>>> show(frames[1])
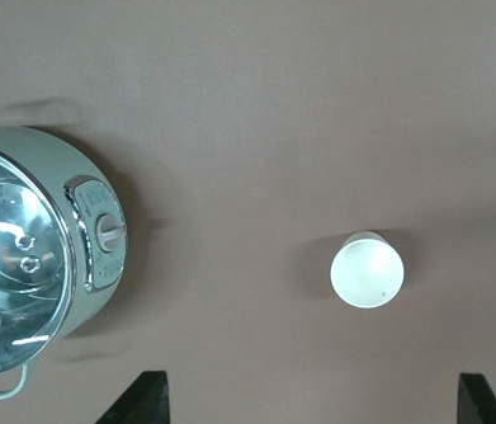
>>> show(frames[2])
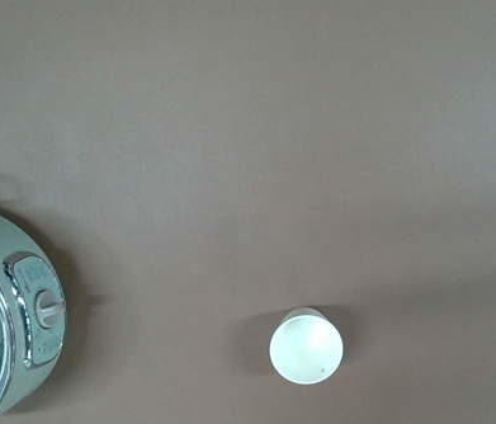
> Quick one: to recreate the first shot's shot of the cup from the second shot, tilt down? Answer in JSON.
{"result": "yes"}
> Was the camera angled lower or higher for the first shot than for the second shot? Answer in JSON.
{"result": "lower"}
